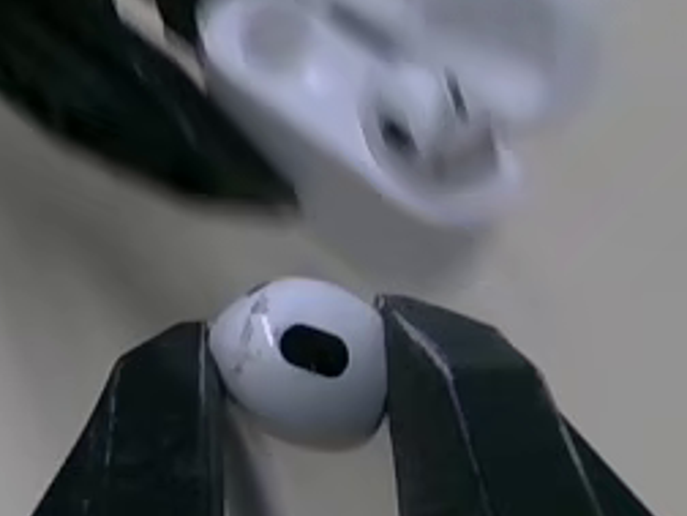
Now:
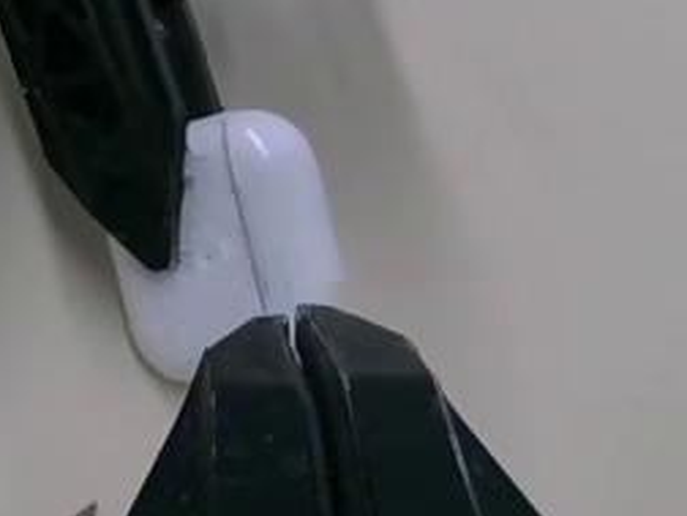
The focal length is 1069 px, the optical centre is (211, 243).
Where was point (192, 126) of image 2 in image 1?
moved
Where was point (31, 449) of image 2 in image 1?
out of view
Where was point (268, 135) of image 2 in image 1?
moved
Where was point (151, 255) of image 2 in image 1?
moved
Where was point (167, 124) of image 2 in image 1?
moved
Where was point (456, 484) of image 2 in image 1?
on the gripper
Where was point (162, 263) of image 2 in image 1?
moved
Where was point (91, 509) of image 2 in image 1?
out of view
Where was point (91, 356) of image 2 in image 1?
hidden
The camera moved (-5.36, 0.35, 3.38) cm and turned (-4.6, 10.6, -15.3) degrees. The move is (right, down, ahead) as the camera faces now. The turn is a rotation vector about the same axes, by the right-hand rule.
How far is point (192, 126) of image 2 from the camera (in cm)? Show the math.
Same point in image 1: it moved, so can't triangulate
Depth ≈ 20.5 cm
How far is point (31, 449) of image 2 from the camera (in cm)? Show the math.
Same point in image 1: out of view, so can't triangulate
Depth ≈ 20.4 cm
